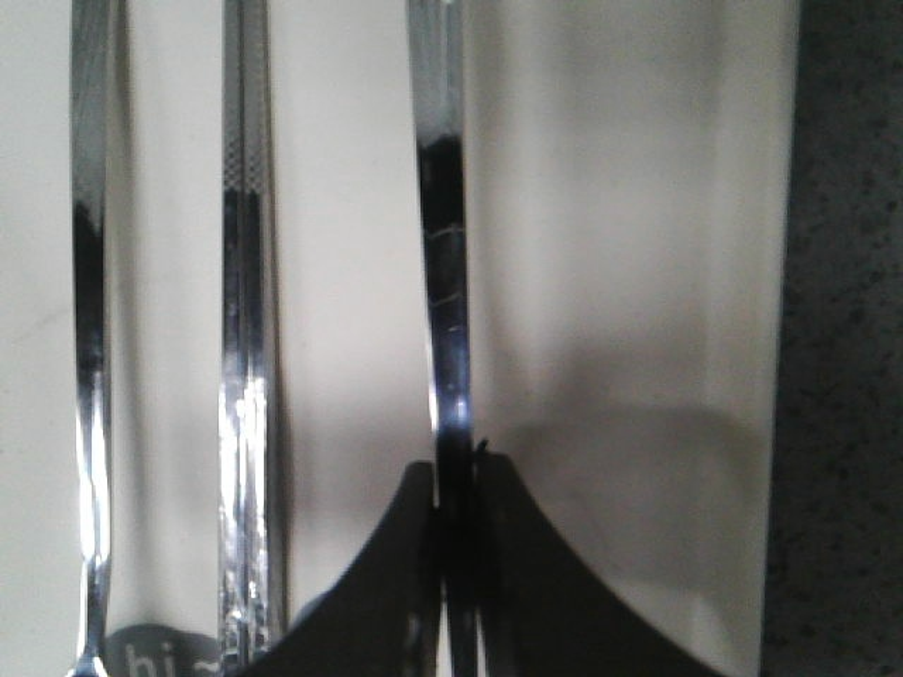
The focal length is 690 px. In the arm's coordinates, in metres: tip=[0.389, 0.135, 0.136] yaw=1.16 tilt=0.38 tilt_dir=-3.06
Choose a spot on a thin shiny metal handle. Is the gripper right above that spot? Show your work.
Thin shiny metal handle: pixel (251, 593)
Going straight down, the gripper lands at: (481, 486)
Gap right in the image: about -0.048 m
Gap up in the image: about -0.023 m
Image right, in the arm's axes = (cos(yaw), sin(yaw)) = (cos(1.16), sin(1.16)) = (0.399, 0.917)
Image up, in the arm's axes = (-sin(yaw), cos(yaw)) = (-0.917, 0.399)
Move = gap right * image right + gap up * image up = -0.048 * (0.399, 0.917) + (-0.023) * (-0.917, 0.399) = (0.002, -0.053) m
Goal = tip + move = (0.389, 0.135) + (0.002, -0.053) = (0.391, 0.082) m
Distance to move = sqrt(0.002^2 + (-0.053)^2) = 0.053 m
Lined up (within 0.02 m)? 0.053 >= 0.02, so no
